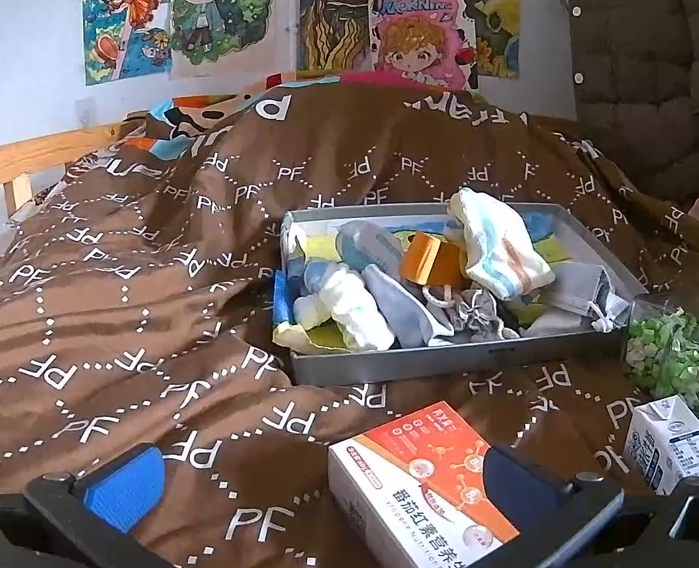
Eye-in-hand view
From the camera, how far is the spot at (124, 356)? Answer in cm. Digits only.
33.3

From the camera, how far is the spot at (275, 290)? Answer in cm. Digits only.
41.7

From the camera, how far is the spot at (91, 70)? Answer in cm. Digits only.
106.8

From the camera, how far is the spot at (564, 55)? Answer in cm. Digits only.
104.1

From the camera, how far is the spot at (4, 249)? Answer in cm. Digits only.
49.5

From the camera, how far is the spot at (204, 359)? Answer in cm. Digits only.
34.0

